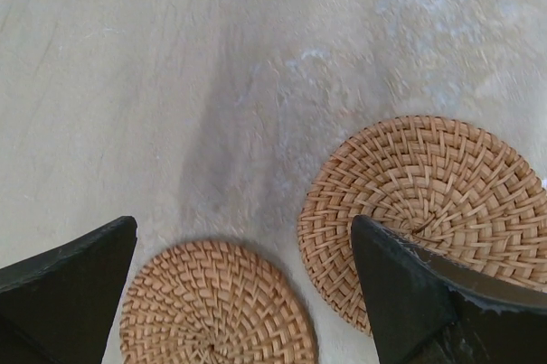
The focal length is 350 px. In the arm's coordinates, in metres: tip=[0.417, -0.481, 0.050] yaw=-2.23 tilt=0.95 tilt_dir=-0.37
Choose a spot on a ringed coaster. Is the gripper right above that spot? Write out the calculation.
Ringed coaster: at (439, 180)
Spot straight below the gripper: (264, 218)
Error right in the image ≈ 0.077 m
Error up in the image ≈ 0.019 m
Image right, in the arm's axes = (cos(yaw), sin(yaw)) = (cos(-2.23), sin(-2.23)) = (-0.612, -0.790)
Image up, in the arm's axes = (-sin(yaw), cos(yaw)) = (0.790, -0.612)
Move = error right * image right + error up * image up = 0.077 * (-0.612, -0.790) + 0.019 * (0.790, -0.612) = (-0.032, -0.072) m
Target = tip + move = (0.417, -0.481) + (-0.032, -0.072) = (0.385, -0.553) m
Length of the move = sqrt((-0.032)^2 + (-0.072)^2) = 0.079 m
Lined up (within 0.02 m)? 0.079 >= 0.02, so no
